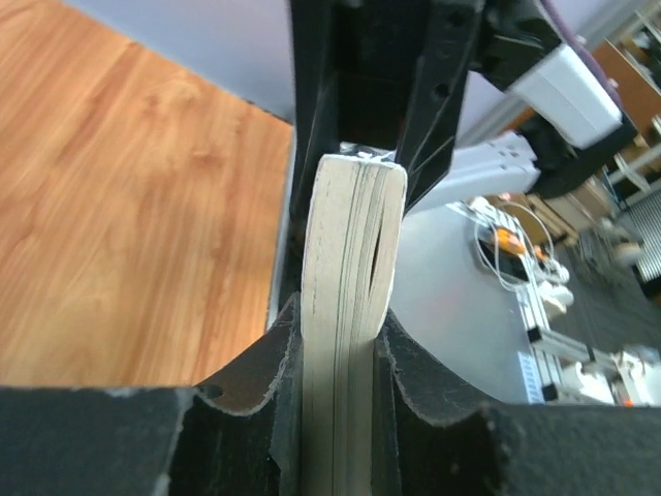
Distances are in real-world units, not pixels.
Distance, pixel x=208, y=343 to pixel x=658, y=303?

Approximately 448.5 cm.

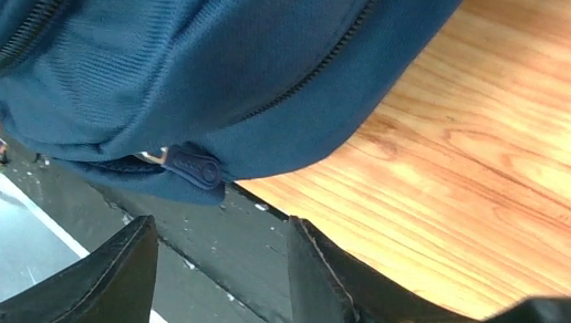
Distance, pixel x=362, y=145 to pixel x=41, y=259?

Approximately 31.5 cm.

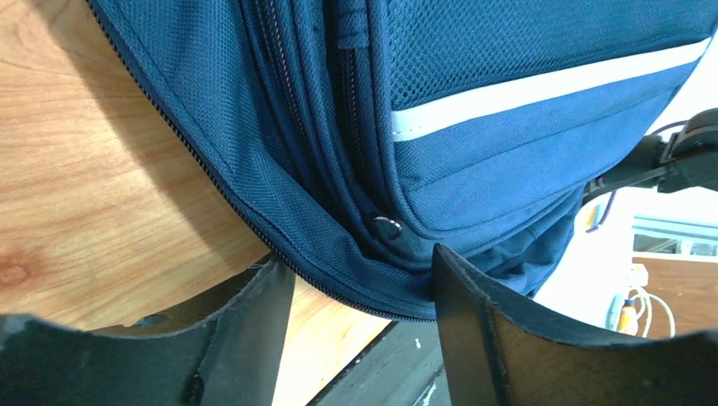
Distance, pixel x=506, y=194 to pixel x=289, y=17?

Approximately 10.3 cm.

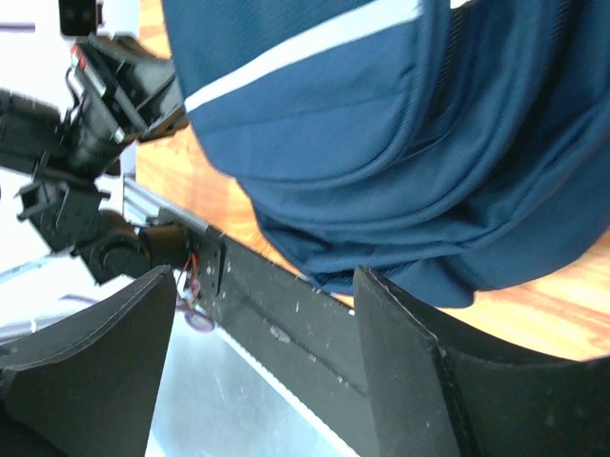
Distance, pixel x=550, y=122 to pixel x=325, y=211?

Approximately 9.7 cm.

